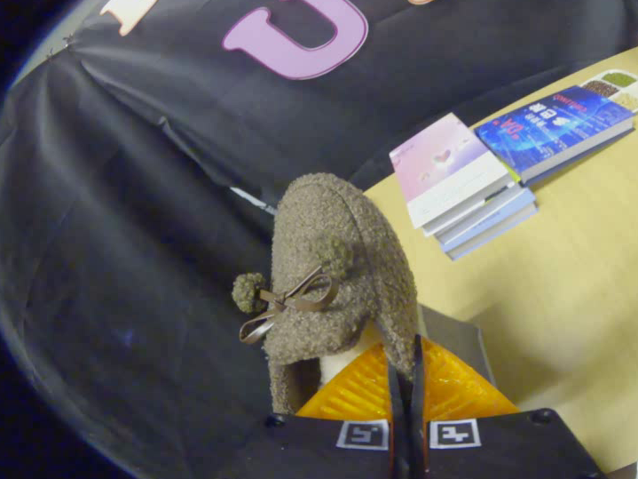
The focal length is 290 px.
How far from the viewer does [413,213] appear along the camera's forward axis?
40.6 cm

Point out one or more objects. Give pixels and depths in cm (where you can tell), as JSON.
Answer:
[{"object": "shoe", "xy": [336, 266]}, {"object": "blue book", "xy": [553, 130], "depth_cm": 32.2}, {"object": "compartmented dish", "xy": [627, 90], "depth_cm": 24.2}]

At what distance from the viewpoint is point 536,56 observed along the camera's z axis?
0.453 m

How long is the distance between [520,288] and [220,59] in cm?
83.8

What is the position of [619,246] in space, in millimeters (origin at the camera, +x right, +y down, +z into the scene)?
(371, 14, 220)

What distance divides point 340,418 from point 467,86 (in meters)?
0.817

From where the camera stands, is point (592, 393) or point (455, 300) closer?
point (592, 393)

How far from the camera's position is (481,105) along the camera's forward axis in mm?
627

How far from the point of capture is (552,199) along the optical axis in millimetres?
333

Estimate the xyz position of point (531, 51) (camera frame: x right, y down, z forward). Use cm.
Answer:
(49.2, -57.6, 44.6)

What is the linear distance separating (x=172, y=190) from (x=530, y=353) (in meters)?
0.816

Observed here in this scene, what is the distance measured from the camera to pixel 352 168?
821 mm

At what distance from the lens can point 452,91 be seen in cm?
60.8

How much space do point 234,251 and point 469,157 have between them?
0.603 m

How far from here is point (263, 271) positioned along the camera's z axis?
2.577 ft

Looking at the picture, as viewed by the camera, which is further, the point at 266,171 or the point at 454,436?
the point at 266,171

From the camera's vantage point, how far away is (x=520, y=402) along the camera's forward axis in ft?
0.787

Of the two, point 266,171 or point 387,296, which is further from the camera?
point 266,171
